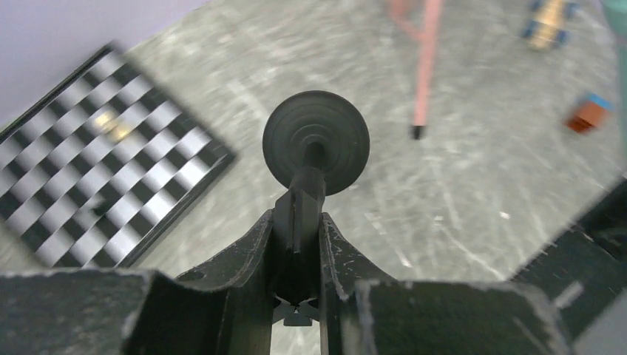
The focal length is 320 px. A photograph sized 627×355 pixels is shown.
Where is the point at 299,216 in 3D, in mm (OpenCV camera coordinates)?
(-5, 14, 121)

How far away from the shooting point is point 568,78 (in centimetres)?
56.4

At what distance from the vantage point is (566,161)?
0.527 m

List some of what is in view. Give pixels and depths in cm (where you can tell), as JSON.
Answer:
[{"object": "chessboard", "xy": [96, 170], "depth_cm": 49.8}, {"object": "small black stand", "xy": [316, 141]}]

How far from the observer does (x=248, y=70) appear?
1.856 feet

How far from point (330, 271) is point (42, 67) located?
0.659m

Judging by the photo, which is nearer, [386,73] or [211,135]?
[211,135]

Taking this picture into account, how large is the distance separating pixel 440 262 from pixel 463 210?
9.2cm

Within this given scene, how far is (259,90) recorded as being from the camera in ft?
1.825

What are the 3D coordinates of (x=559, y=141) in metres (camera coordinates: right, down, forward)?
(0.418, -0.064, 0.535)

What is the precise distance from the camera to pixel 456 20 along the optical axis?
0.593 metres

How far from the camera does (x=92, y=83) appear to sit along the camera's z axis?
0.534 m

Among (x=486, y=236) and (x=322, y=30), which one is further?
(x=322, y=30)

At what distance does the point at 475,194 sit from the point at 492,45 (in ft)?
0.942

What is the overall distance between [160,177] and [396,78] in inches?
16.90

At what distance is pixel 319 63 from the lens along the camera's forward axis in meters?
0.569

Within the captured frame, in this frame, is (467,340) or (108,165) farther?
(108,165)

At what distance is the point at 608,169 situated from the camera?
20.62 inches
